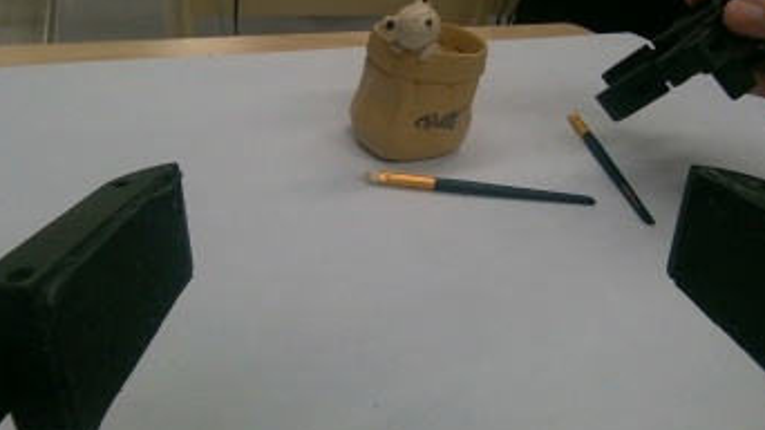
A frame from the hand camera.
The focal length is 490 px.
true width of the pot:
3 inches
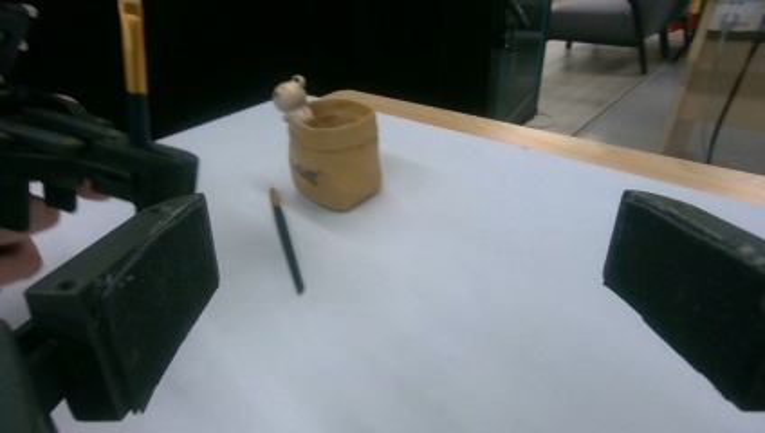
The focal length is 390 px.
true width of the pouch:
3 inches
